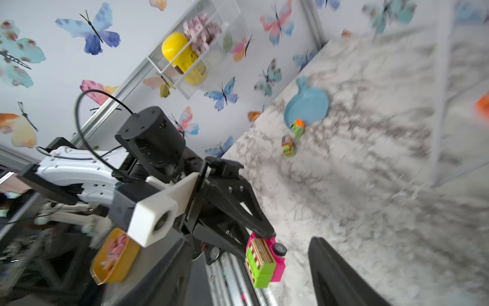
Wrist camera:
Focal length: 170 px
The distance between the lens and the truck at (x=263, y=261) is 15 centimetres.
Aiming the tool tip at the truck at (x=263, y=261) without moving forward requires 1 centimetre to the right and 6 centimetres down.
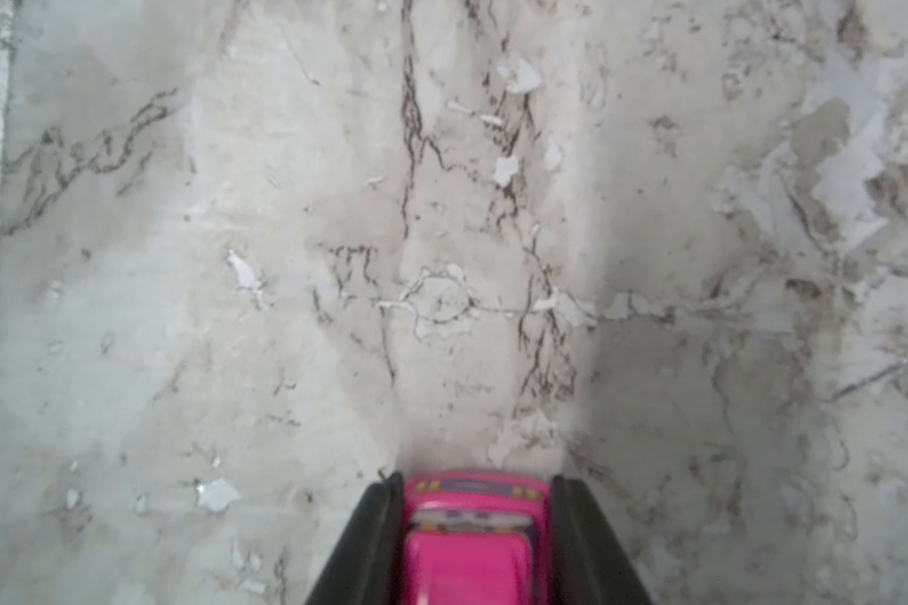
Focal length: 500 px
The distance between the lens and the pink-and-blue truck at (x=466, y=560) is 7 centimetres.
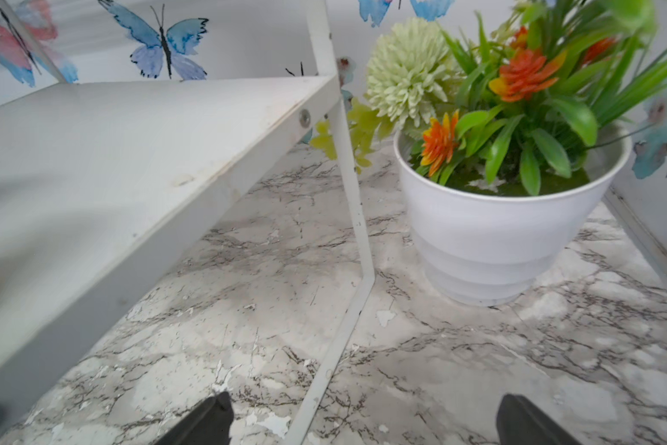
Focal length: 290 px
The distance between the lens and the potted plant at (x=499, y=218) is 15 centimetres.
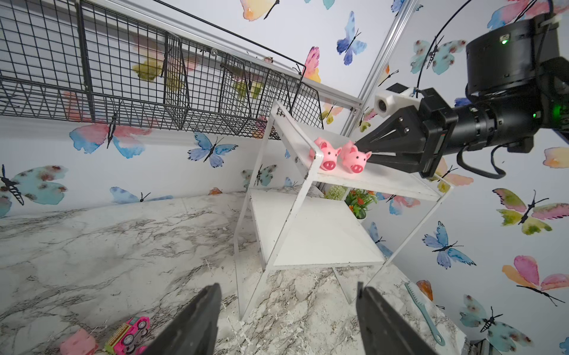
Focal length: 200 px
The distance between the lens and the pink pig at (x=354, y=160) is 25 centimetres.
